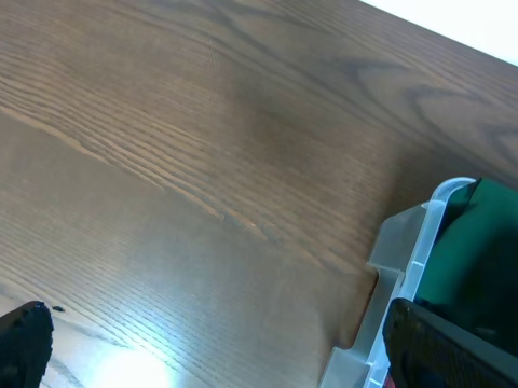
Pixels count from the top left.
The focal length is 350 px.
1. How far are the tips of the gripper jaws from the container seen at (408, 248)? Answer in a sentence.
The straight-line distance between the gripper tips and the container seen at (408, 248) is 11.1 inches.
